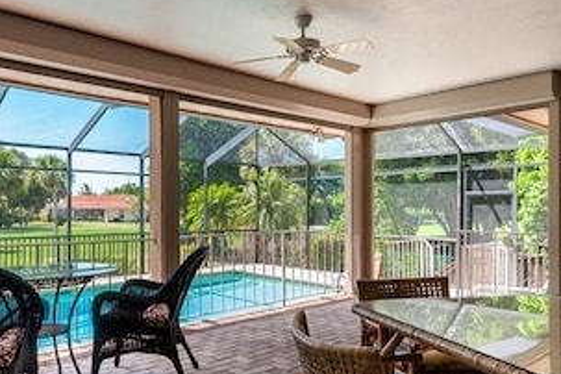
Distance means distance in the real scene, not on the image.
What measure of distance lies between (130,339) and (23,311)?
0.92m

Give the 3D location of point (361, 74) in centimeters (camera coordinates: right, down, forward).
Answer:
(82, -114, 533)

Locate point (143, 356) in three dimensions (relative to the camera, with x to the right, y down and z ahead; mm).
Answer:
(-1180, 1456, 3918)

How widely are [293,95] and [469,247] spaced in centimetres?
383

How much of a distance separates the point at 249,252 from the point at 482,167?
437 centimetres

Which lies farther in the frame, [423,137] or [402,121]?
[423,137]

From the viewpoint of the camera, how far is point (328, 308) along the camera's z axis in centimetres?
611

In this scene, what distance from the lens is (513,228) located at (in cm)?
800

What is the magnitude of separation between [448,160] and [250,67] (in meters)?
5.01

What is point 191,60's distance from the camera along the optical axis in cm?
464

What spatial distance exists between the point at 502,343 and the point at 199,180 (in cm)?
768

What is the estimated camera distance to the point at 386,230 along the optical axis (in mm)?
9399

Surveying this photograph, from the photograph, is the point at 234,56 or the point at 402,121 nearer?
the point at 234,56

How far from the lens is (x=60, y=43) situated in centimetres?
369

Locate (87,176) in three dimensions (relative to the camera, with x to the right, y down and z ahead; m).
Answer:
(-3.15, -0.14, 7.64)

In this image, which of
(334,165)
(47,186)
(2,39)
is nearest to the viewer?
(2,39)

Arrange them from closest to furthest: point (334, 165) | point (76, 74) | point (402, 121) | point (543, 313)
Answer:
point (543, 313) → point (76, 74) → point (402, 121) → point (334, 165)

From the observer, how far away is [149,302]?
3083 mm

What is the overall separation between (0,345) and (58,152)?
5386 millimetres

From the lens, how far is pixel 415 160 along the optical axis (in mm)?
9189

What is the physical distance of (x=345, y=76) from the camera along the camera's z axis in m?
5.40

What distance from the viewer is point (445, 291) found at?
284 centimetres
